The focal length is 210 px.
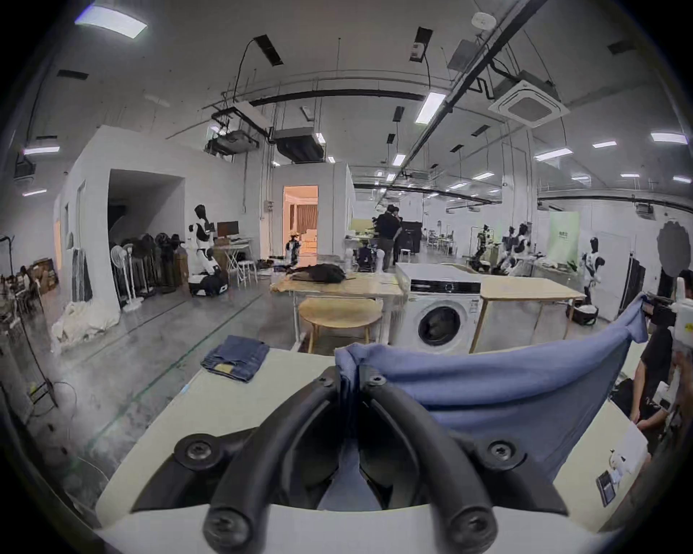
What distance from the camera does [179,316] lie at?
7.446ft

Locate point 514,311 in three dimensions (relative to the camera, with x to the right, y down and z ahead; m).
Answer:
(2.957, 0.599, 2.811)

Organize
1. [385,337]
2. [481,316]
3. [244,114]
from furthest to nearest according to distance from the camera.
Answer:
[244,114] > [385,337] > [481,316]

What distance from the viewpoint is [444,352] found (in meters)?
1.45

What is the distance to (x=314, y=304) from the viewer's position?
6.346 feet

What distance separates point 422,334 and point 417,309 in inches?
9.31

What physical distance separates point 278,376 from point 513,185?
24.359ft

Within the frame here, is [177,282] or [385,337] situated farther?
[177,282]

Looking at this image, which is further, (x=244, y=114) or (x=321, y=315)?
(x=244, y=114)

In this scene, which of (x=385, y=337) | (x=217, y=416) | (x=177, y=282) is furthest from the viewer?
(x=177, y=282)

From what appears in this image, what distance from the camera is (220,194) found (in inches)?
177.59

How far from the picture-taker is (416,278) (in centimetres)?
135.0

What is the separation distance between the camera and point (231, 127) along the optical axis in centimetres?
377.3

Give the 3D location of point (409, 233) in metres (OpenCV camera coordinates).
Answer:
(2.424, -1.703, 7.595)

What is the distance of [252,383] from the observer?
693mm

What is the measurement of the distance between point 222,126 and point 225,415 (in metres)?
5.55

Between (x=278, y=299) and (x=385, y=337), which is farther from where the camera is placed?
(x=278, y=299)

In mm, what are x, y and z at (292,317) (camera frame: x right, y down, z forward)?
(-705, 518, 2565)

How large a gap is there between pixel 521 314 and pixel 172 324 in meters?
5.37

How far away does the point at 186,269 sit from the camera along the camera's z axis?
3602mm

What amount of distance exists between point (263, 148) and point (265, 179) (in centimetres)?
97.1

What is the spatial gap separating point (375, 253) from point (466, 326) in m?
1.65

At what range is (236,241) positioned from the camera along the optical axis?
179.37 inches
